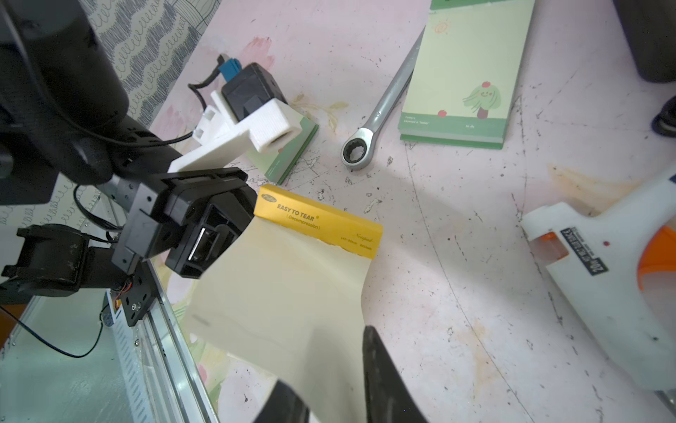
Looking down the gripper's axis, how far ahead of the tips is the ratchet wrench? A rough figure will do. Around 8 inches
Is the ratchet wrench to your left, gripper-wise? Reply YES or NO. NO
